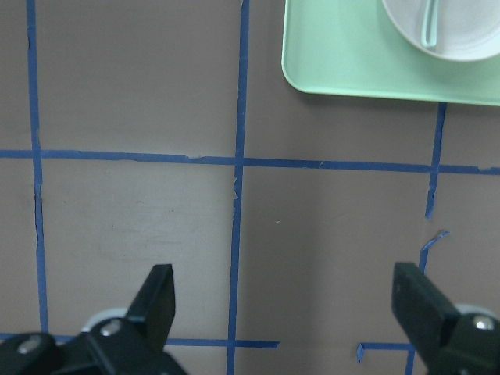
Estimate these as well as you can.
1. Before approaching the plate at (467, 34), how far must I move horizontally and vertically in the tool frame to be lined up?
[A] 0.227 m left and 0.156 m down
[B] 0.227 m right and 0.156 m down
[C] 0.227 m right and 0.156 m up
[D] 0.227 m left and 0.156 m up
C
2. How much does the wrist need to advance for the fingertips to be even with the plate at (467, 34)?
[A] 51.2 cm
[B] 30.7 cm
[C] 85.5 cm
B
